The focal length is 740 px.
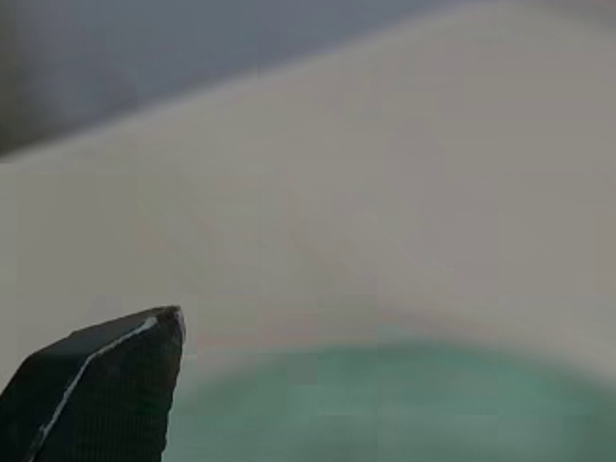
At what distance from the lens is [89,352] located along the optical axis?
7.8cm

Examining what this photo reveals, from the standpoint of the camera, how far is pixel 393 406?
0.192m

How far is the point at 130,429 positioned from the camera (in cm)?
8.4

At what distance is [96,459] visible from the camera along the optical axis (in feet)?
0.245

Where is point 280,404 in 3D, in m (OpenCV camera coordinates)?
(-0.007, 0.045, 0.193)

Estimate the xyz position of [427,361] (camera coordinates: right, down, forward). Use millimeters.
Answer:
(33, 37, 204)

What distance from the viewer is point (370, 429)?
0.613 feet

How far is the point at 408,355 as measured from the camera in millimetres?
206

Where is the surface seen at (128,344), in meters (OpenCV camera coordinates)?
(-0.020, 0.013, 0.086)

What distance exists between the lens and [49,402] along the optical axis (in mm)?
70

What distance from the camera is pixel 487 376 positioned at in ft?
0.656

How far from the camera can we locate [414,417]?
190mm
